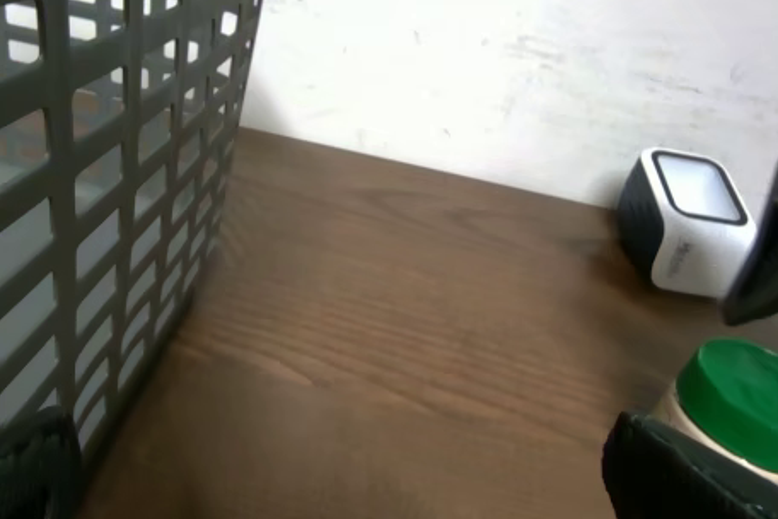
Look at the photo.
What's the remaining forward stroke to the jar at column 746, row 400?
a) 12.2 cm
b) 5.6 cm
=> a
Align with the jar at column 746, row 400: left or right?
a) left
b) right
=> b
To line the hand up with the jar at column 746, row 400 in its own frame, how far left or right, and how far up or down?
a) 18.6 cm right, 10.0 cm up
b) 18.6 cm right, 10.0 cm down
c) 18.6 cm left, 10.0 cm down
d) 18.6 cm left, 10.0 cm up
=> b
